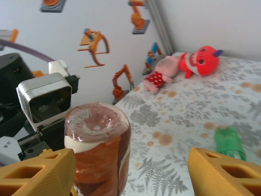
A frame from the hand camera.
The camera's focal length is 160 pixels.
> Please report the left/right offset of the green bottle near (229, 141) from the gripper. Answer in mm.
right 234
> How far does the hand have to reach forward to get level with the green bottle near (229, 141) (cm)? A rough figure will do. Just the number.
23
